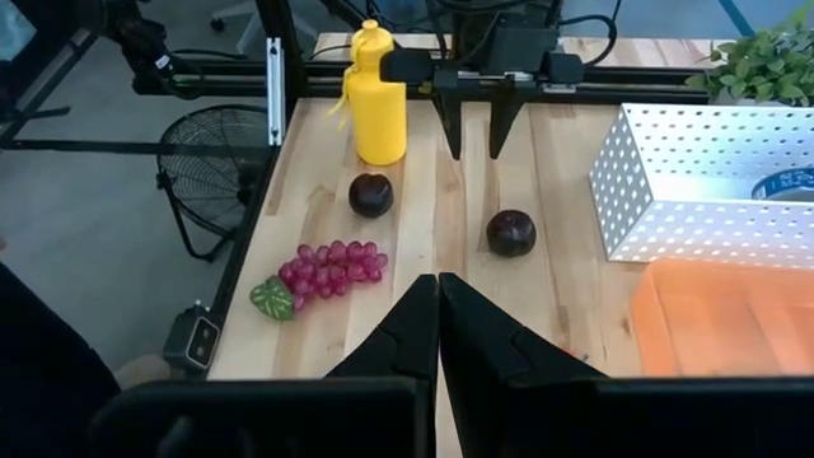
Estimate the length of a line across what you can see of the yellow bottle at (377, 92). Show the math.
Physical size ≈ 7.4 cm
Edges: (345, 94), (404, 91)
Apparent size = √((404 - 345)² + (94 - 91)²) = 59 px
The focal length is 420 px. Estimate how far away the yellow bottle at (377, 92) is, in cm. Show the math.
Depth = focal length · physical size / apparent size = 420 · 7.4 / 59 = 52.7 cm
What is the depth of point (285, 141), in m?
0.628
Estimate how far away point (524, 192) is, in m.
0.560
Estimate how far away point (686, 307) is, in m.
0.461
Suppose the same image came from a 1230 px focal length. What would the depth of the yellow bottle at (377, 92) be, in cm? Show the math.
Depth = focal length · physical size / apparent size = 1230 · 7.4 / 59 = 154.3 cm
